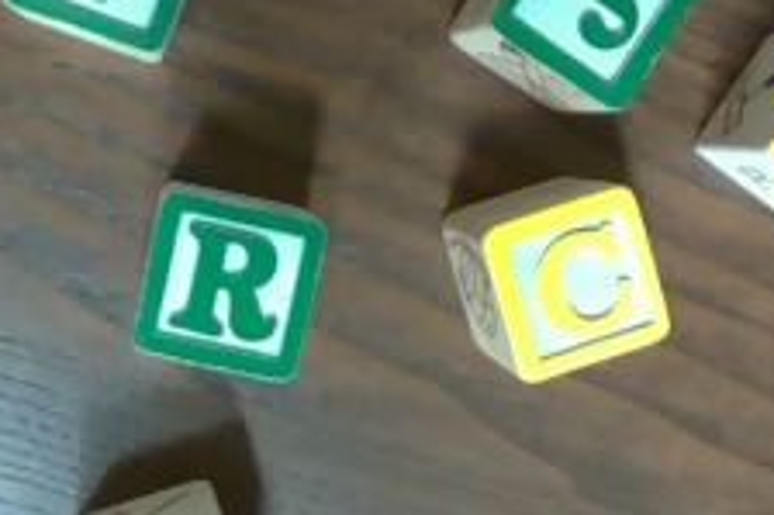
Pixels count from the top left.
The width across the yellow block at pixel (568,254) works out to 2.9 cm.
